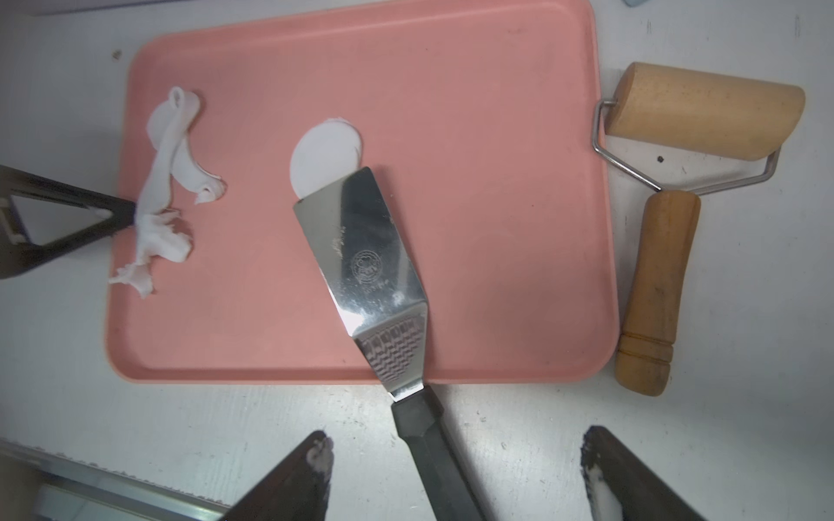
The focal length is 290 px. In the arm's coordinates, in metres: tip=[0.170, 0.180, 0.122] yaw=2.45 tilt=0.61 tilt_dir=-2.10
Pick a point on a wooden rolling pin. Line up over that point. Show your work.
Wooden rolling pin: pixel (716, 114)
Where the gripper would land: (456, 374)
Error right in the picture ≈ 0.148 m
Error up in the picture ≈ 0.144 m
Picture right, in the arm's axes = (cos(yaw), sin(yaw)) = (cos(2.45), sin(2.45)) = (-0.770, 0.638)
Picture up, in the arm's axes = (-sin(yaw), cos(yaw)) = (-0.638, -0.770)
Move = error right * picture right + error up * picture up = 0.148 * (-0.770, 0.638) + 0.144 * (-0.638, -0.770) = (-0.206, -0.016) m
Target = tip + move = (0.170, 0.180) + (-0.206, -0.016) = (-0.036, 0.164) m
Length of the move = sqrt((-0.206)^2 + (-0.016)^2) = 0.207 m
Already lined up (within 0.02 m)? 0.207 >= 0.02, so no
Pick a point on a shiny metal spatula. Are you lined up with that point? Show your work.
Shiny metal spatula: pixel (343, 215)
Where the gripper would land: (456, 374)
Error right in the picture ≈ -0.081 m
Error up in the picture ≈ 0.101 m
Picture right, in the arm's axes = (cos(yaw), sin(yaw)) = (cos(2.45), sin(2.45)) = (-0.770, 0.638)
Picture up, in the arm's axes = (-sin(yaw), cos(yaw)) = (-0.638, -0.770)
Move = error right * picture right + error up * picture up = -0.081 * (-0.770, 0.638) + 0.101 * (-0.638, -0.770) = (-0.002, -0.129) m
Target = tip + move = (0.170, 0.180) + (-0.002, -0.129) = (0.168, 0.051) m
Length of the move = sqrt((-0.002)^2 + (-0.129)^2) = 0.129 m
Lined up (within 0.02 m)? 0.129 >= 0.02, so no
